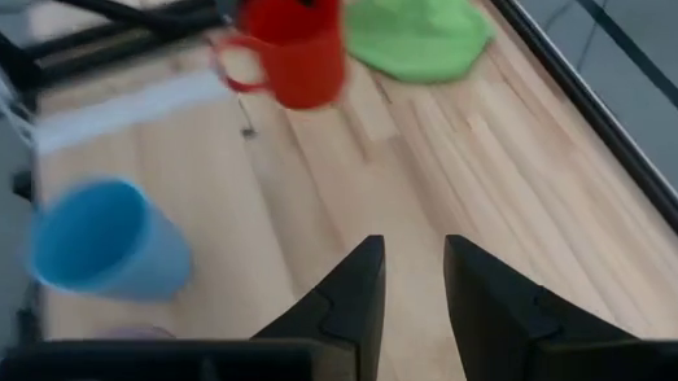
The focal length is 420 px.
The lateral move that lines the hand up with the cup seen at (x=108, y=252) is 233 mm to the left.
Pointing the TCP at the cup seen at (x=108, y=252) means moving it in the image down.
